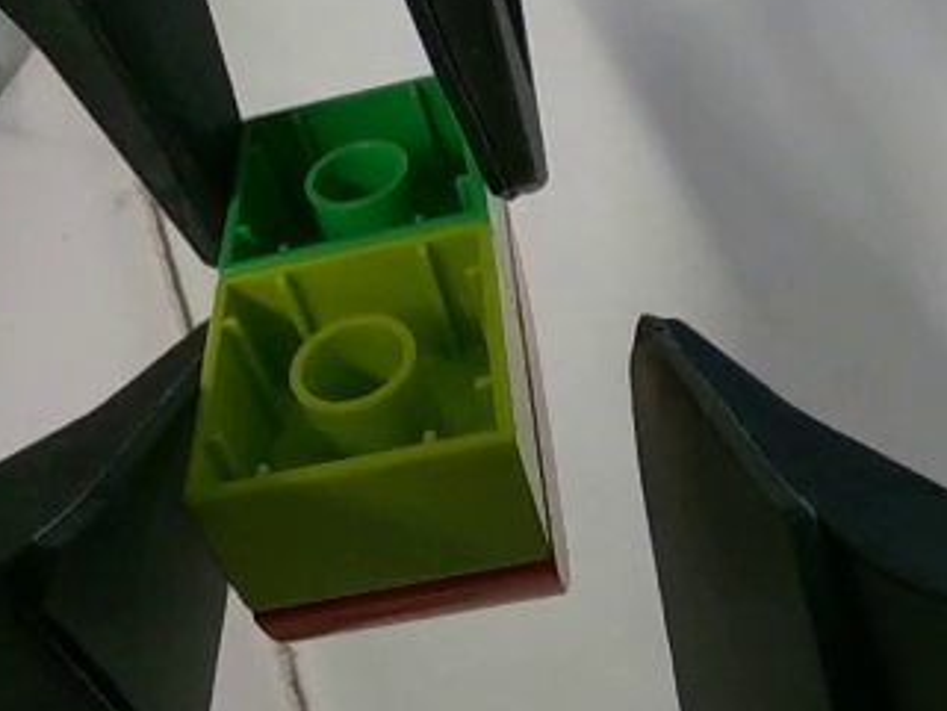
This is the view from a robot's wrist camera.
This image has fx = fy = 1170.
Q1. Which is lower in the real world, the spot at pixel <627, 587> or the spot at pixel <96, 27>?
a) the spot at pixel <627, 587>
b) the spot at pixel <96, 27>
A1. a)

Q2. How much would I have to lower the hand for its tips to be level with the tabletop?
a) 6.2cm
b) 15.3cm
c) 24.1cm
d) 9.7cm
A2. b)

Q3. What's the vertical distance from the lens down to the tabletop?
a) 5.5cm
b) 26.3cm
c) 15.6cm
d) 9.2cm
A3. b)

